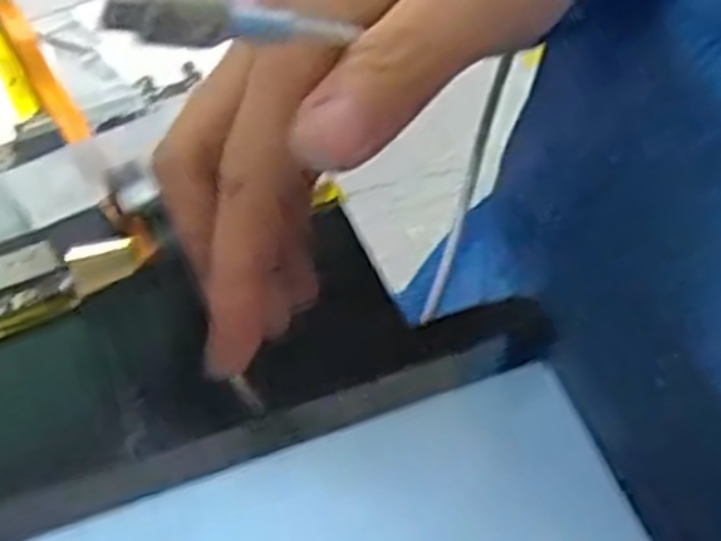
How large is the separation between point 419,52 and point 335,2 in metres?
0.019

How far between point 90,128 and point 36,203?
2.8cm

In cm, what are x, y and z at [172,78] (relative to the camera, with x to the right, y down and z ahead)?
(-5.5, -5.6, 25.7)

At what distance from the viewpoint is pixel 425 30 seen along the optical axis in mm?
173

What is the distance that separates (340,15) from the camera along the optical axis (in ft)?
0.577

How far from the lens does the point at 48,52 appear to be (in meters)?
0.253

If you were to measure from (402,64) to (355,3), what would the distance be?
0.054 feet

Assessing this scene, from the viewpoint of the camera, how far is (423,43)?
0.173 metres

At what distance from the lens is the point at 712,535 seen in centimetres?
23.4

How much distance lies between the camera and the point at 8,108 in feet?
0.796

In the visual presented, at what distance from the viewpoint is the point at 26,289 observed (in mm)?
217

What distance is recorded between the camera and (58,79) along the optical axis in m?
0.249

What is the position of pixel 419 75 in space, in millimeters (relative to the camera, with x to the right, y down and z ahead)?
(10, -37, 173)

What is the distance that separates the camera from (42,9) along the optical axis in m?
0.260

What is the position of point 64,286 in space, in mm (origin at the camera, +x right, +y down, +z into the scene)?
(-75, 4, 220)

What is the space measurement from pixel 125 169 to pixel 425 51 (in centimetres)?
9.8
